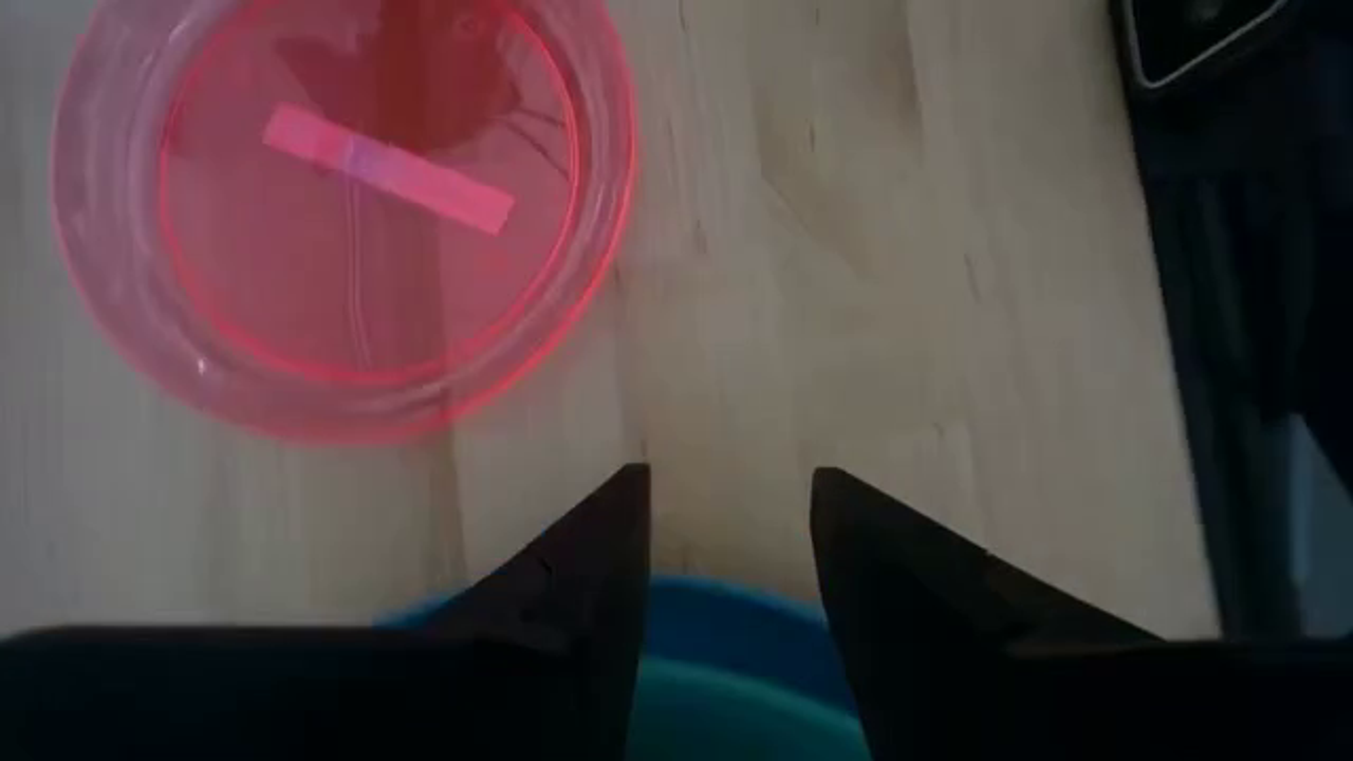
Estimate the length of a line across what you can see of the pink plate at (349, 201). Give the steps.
Real size ≈ 16.3 cm
Opposite edges: (56, 221), (626, 221)
Size in pixels = 626 − 56 = 570 px
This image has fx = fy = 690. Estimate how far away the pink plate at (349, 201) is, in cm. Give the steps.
Depth = focal length × real size / size in pixels = 690 × 16.3 / 570 = 19.7 cm
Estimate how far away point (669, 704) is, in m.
0.14
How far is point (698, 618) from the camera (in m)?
0.16
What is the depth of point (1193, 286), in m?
0.19
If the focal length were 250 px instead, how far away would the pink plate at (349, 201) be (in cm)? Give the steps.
Depth = focal length × real size / size in pixels = 250 × 16.3 / 570 = 7.1 cm
